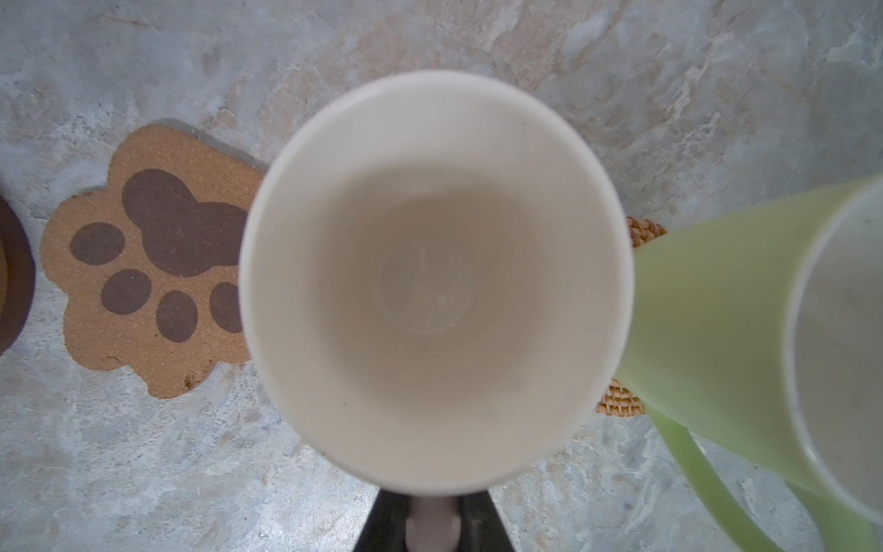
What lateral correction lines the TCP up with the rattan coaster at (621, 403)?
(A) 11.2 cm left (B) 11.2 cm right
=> (B)
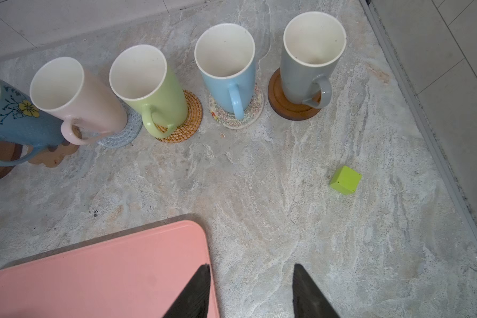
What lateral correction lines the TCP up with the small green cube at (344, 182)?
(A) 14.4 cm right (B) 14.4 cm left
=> (A)
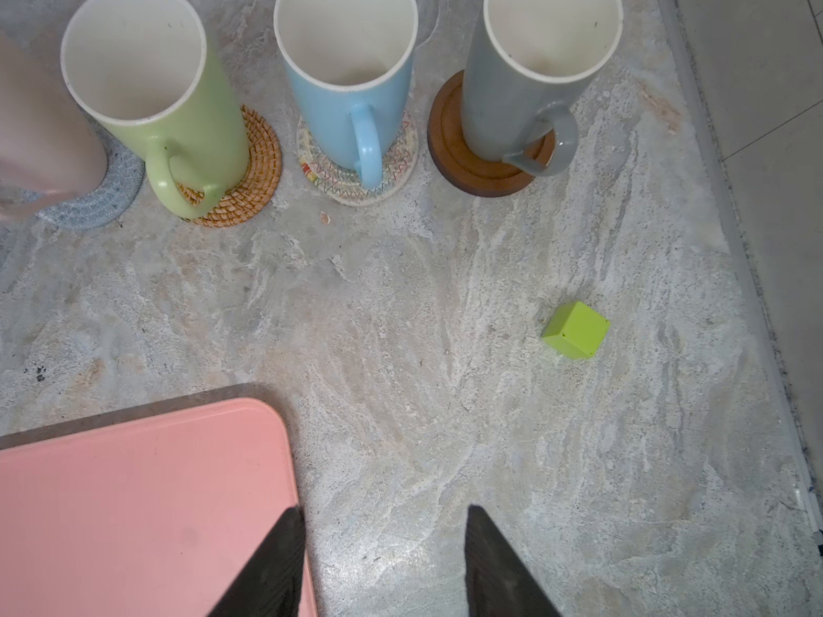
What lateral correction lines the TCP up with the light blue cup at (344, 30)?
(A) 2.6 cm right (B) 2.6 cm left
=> (B)
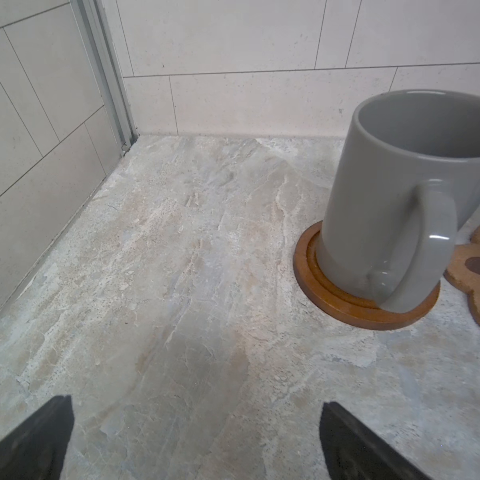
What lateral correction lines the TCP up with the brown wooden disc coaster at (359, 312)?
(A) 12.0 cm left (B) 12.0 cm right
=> (B)
